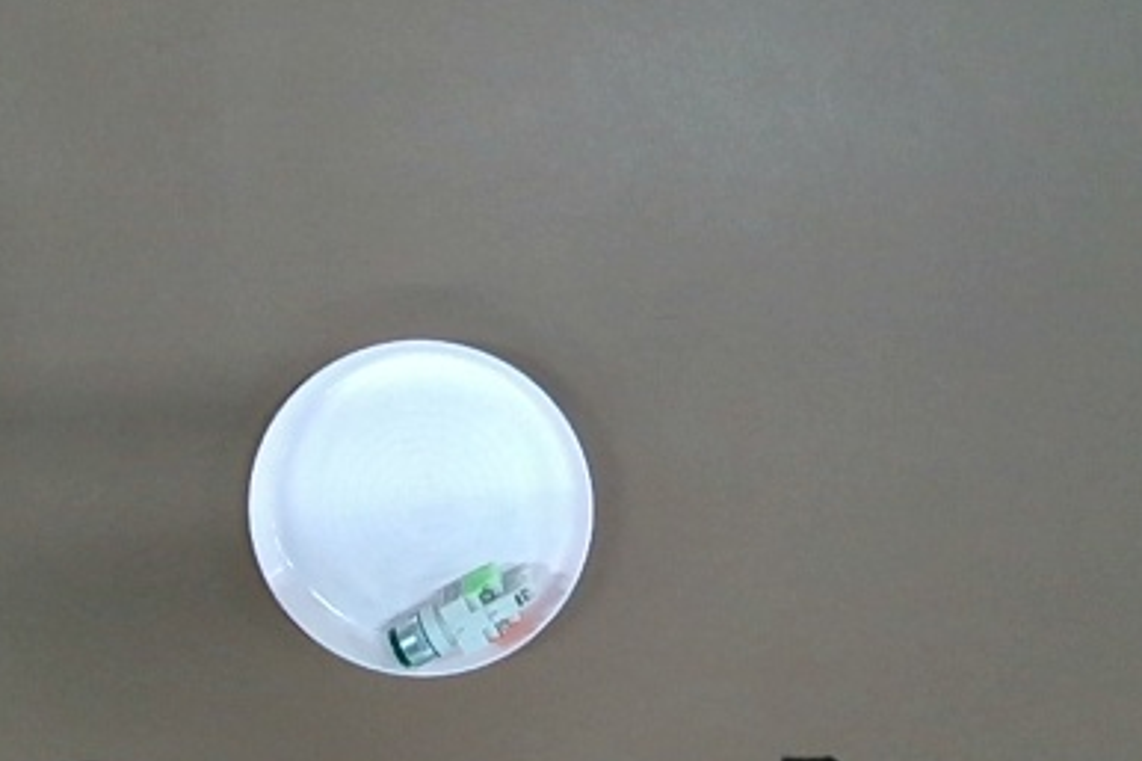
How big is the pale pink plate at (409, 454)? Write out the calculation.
Real size: about 18.5 cm
Edge pixels: (249, 509), (593, 509)
Apparent size = 593 - 249 = 344 px
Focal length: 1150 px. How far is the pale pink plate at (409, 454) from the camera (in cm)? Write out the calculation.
Distance from the camera = focal length * real size / apparent size = 1150 * 18.5 / 344 = 61.8 cm
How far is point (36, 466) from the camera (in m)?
0.625
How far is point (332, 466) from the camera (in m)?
0.619
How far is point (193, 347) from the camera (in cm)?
61.7
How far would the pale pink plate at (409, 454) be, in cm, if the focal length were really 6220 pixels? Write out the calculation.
Distance from the camera = focal length * real size / apparent size = 6220 * 18.5 / 344 = 334.5 cm
